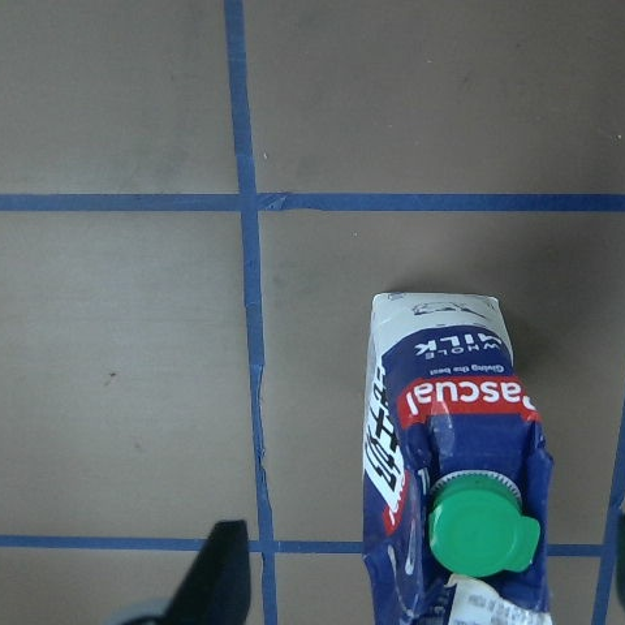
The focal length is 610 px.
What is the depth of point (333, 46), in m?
0.33
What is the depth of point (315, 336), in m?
0.38
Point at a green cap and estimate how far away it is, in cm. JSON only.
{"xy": [481, 537], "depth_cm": 19.1}
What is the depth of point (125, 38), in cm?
32.5
